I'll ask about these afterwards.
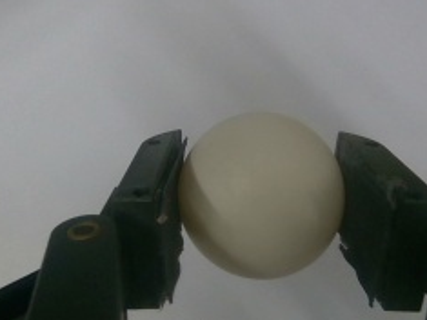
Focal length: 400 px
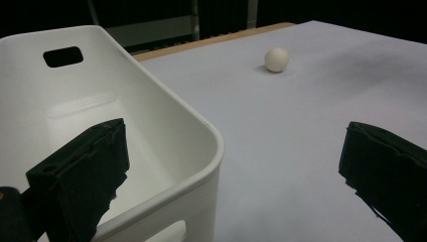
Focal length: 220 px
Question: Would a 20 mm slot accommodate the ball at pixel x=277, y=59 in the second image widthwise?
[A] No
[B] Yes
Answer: [A] No

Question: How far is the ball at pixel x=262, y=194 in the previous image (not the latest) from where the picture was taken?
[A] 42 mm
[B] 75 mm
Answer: [B] 75 mm

